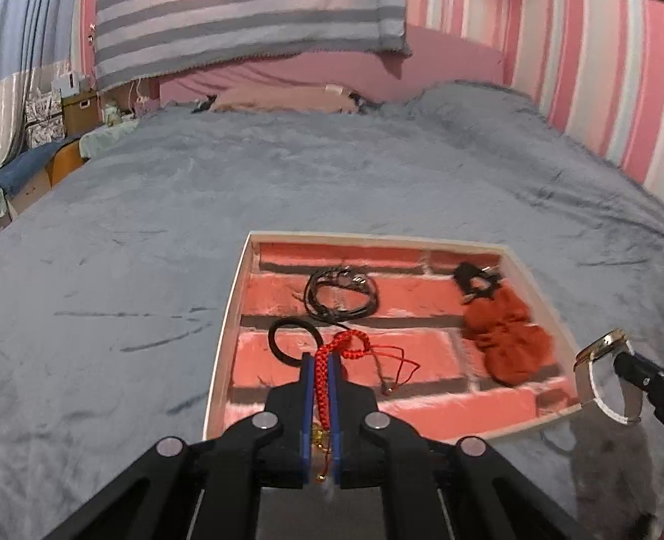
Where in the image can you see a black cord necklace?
(343, 291)

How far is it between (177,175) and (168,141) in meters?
0.308

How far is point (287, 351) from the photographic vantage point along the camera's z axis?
0.254 metres

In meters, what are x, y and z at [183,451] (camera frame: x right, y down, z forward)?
(-0.036, 0.044, 0.060)

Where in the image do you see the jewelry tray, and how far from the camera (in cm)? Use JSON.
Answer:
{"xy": [227, 332], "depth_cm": 23.1}

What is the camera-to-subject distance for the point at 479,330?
0.874 ft

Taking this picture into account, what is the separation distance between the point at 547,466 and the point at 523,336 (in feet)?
0.402

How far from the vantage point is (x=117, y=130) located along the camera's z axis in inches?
48.12

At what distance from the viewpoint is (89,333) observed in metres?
0.235

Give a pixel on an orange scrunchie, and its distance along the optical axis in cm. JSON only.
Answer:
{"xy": [504, 336], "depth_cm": 24.8}

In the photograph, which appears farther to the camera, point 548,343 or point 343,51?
point 343,51

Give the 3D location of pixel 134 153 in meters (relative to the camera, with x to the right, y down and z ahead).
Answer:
(-0.537, -0.326, 0.680)

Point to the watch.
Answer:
(605, 357)

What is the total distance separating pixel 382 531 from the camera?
0.463 feet

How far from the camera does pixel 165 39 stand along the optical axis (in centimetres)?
110.4

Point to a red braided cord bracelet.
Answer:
(343, 352)

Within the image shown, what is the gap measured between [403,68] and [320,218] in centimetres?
145.3

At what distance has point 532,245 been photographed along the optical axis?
0.455 meters

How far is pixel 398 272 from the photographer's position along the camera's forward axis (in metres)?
0.358

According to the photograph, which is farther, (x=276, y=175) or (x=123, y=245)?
(x=276, y=175)

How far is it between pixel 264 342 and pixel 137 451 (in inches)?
5.65

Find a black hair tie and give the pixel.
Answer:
(293, 341)

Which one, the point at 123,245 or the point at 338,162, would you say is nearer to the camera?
the point at 123,245
